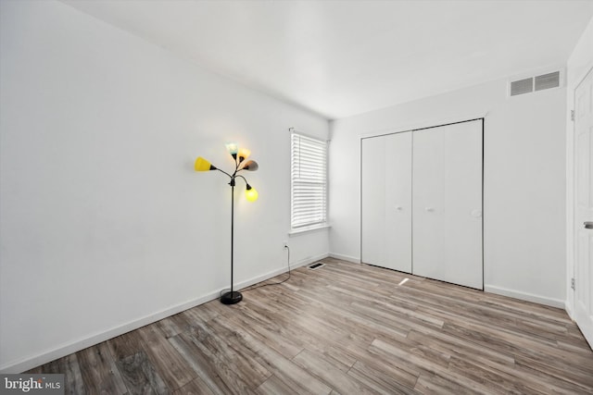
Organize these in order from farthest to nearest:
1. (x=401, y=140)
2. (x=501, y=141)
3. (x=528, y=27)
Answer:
(x=401, y=140) > (x=501, y=141) > (x=528, y=27)

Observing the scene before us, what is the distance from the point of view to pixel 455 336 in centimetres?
212

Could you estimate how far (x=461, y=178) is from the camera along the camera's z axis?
3.24m

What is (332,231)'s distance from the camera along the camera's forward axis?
15.3ft

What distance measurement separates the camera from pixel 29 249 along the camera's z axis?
1735mm

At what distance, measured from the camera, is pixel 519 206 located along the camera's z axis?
2.85 meters

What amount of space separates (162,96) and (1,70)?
1.03 m

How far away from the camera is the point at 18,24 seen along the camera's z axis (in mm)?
1695

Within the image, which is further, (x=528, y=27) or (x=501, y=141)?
(x=501, y=141)

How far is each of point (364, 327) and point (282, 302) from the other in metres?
0.97

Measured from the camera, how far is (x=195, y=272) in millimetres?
2672

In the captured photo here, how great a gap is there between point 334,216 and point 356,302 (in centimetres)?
202

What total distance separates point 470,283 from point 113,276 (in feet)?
13.4

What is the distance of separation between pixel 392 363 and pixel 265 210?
7.49 feet

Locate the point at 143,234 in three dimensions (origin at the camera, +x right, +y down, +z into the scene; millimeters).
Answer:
(-1463, 354, 2283)

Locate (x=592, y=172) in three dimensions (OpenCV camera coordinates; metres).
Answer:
(2.36, -0.20, 1.91)

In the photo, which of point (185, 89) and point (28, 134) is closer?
point (28, 134)

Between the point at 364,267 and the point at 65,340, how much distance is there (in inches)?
144

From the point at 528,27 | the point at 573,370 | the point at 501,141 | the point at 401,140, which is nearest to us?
the point at 573,370

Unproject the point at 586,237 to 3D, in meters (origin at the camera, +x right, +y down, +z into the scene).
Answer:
(2.46, 0.34, 2.03)

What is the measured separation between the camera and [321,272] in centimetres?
381

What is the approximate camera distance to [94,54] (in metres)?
2.00
